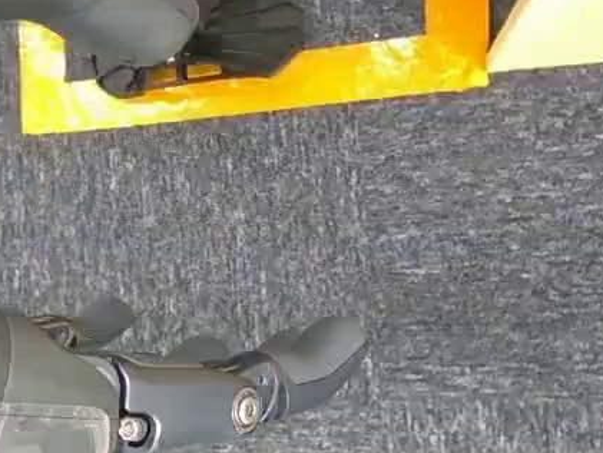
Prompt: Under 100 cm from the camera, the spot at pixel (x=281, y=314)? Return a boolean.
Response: true

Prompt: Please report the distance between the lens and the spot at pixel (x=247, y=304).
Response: 66.2 cm

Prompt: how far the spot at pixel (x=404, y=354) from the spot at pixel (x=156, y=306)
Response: 26.2 cm

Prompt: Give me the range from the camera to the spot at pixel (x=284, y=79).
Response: 65.4 cm

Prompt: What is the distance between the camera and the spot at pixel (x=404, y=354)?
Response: 64.7 cm

